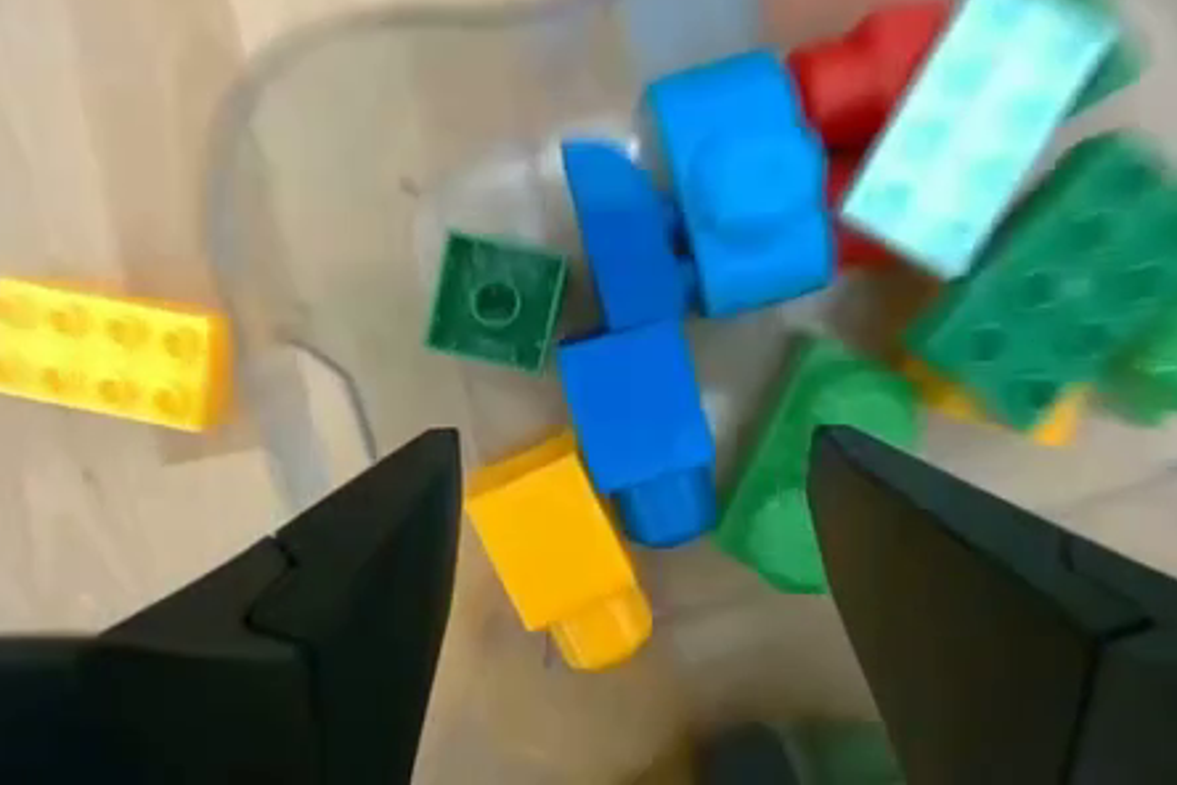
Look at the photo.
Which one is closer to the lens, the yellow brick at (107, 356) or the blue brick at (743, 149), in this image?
The blue brick.
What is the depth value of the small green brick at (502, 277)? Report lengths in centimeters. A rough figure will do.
Approx. 22 cm.
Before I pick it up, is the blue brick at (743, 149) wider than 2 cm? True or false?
True.
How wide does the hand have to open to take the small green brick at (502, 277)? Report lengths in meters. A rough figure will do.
Approx. 0.03 m.
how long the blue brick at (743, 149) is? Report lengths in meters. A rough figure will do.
Approx. 0.06 m.
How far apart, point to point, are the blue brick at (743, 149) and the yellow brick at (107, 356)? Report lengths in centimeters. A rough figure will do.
Approx. 18 cm.
